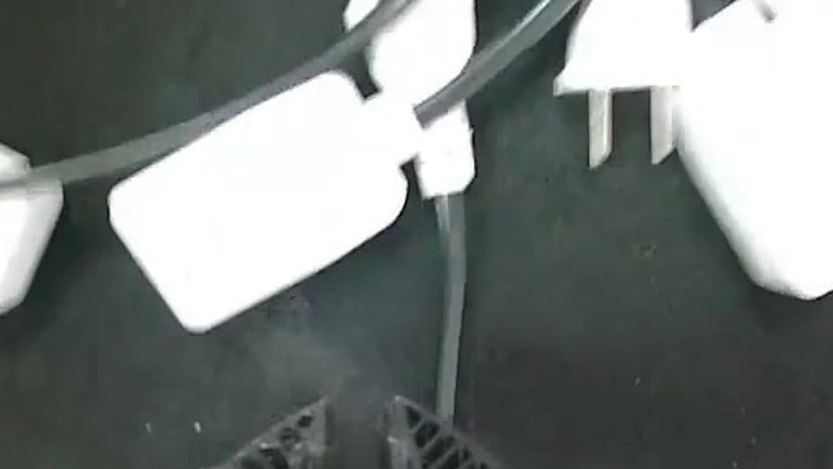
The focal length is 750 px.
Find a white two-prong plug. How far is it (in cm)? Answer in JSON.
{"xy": [631, 35], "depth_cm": 14.0}
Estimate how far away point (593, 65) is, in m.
0.142
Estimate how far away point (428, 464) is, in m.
0.115
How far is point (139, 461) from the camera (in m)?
0.169
